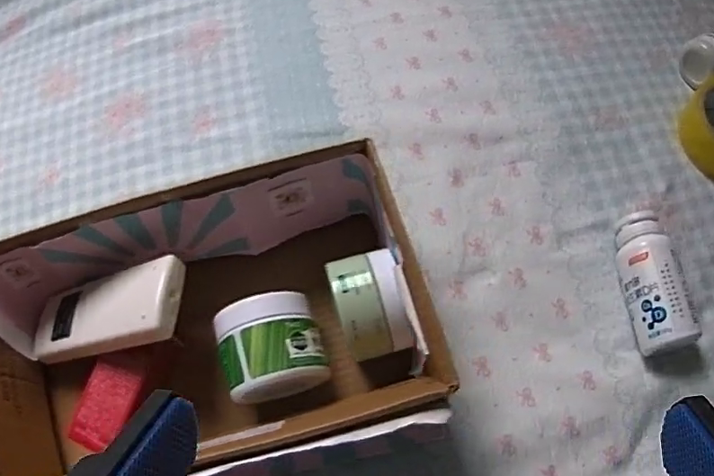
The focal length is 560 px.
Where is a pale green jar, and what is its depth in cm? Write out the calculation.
Pixel: (368, 304)
Endpoints: (358, 255), (384, 356)
Size in the image = √((384 − 358)² + (356 − 255)²) = 104 px
Actual size ≈ 6.8 cm
Distance = focal length × actual size / size in the image = 560 × 6.8 / 104 = 36.6 cm
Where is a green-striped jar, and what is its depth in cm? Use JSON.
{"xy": [271, 344], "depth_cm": 33.7}
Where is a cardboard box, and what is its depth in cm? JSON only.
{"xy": [436, 361], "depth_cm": 31.0}
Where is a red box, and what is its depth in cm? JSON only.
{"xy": [105, 402], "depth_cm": 33.1}
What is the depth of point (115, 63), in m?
0.501
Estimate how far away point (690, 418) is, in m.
0.100
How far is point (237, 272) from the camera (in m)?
0.413
